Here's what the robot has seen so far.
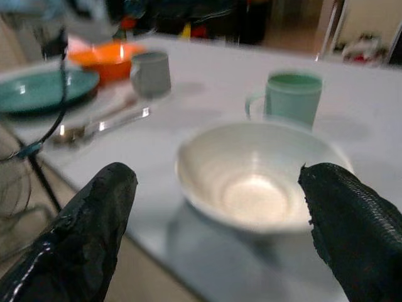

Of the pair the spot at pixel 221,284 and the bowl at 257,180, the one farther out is the bowl at 257,180.
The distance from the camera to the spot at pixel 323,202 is 3.2 in.
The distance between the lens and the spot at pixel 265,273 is 8.1 in.
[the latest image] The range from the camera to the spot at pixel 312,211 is 3.5 in.
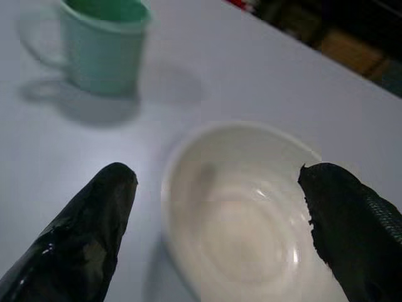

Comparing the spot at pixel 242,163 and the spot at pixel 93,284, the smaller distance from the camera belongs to the spot at pixel 93,284.
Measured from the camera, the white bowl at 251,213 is 8.5 in away.
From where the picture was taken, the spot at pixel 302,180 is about 4.2 in away.
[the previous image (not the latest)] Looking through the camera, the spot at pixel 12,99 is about 20.7 in away.
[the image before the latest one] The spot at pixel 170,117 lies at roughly 17.3 in from the camera.
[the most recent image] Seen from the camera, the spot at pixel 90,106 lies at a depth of 9.2 in.
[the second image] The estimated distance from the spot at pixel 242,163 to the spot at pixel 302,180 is 5.4 in.
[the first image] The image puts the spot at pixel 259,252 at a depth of 8.7 in.
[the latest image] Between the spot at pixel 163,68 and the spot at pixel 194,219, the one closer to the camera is the spot at pixel 194,219.
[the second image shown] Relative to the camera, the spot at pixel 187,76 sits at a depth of 12.3 in.
